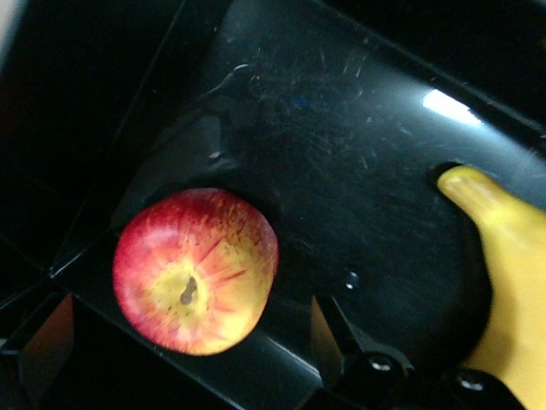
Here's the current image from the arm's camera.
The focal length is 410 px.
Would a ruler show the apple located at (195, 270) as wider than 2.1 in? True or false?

True

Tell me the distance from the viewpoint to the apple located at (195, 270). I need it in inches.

Somewhere near 6.2 in.

